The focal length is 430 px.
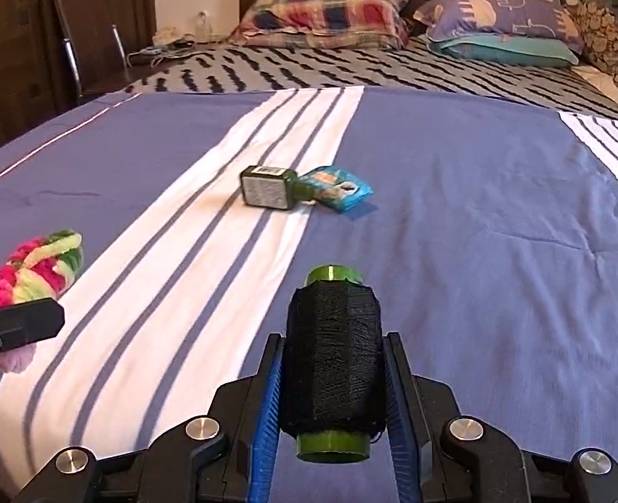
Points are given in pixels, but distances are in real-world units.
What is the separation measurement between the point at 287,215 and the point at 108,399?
0.267 meters

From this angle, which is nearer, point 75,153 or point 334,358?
point 334,358

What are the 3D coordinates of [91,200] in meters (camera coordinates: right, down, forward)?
(-0.290, -0.067, 0.525)

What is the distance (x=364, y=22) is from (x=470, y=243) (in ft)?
4.251

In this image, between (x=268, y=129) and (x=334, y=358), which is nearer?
(x=334, y=358)

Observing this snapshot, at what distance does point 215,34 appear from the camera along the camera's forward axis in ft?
6.498

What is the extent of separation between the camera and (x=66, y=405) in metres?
0.262

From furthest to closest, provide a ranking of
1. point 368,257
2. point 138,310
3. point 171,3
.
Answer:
point 171,3
point 368,257
point 138,310

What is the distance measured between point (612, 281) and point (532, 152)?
13.32 inches

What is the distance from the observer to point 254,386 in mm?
92

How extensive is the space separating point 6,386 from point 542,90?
129.7 centimetres

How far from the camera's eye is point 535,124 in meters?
0.740

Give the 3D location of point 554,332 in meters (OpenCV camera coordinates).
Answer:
(0.189, 0.064, 0.293)

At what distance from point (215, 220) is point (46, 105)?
1540mm

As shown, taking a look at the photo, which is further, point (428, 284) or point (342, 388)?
point (428, 284)

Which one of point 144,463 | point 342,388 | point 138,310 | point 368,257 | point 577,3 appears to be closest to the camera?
point 144,463

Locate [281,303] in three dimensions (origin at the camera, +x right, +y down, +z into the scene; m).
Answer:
(-0.022, 0.041, 0.342)

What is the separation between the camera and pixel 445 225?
43.1cm

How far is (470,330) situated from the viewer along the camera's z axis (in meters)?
0.301

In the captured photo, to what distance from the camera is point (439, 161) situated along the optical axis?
1.873ft

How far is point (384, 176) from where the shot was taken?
1.749ft

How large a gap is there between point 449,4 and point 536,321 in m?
1.460

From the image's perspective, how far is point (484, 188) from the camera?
1.676ft
